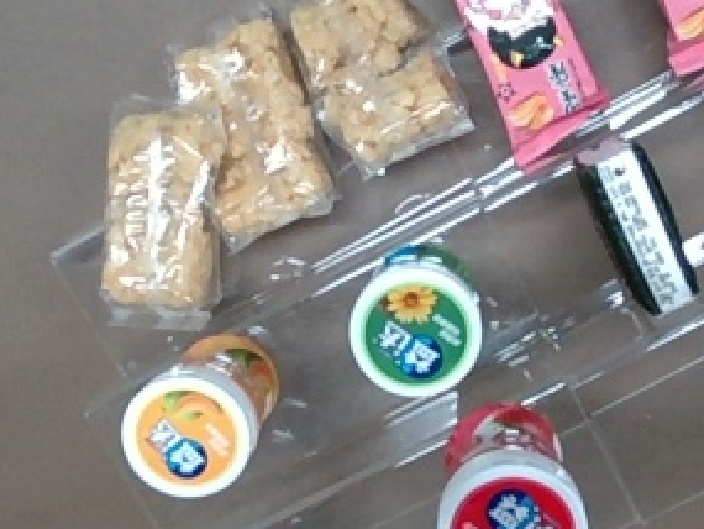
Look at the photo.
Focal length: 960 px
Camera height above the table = 55.5 centimetres
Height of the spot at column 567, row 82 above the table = 6.5 centimetres
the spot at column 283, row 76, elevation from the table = 3.7 centimetres
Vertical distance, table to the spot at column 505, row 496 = 23.2 centimetres
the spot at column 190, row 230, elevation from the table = 6.1 centimetres
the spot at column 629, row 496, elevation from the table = 0.0 centimetres
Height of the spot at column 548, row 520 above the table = 23.3 centimetres
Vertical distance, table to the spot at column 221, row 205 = 4.8 centimetres
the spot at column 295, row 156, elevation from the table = 5.4 centimetres
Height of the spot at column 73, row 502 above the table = 0.0 centimetres
